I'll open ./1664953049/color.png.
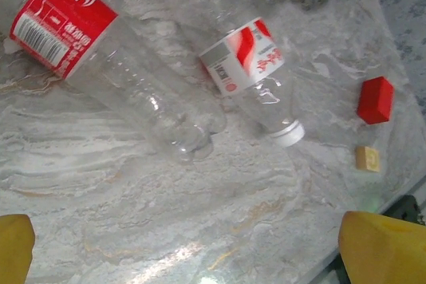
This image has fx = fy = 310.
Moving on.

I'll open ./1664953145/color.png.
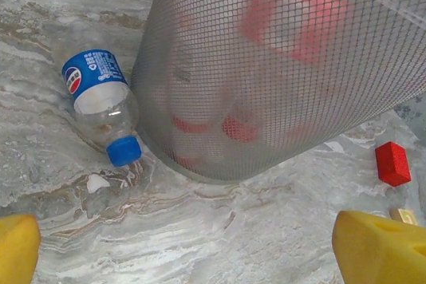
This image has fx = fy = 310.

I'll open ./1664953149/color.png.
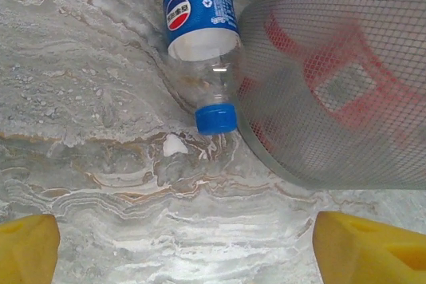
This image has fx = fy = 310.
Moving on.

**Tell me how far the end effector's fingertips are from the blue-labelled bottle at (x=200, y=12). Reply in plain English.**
Close to 17.9 cm.

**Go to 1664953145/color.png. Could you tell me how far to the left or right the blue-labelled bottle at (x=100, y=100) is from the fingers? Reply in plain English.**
About 8.2 cm to the left, I think.

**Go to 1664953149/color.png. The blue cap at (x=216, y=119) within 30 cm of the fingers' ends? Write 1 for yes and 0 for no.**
1

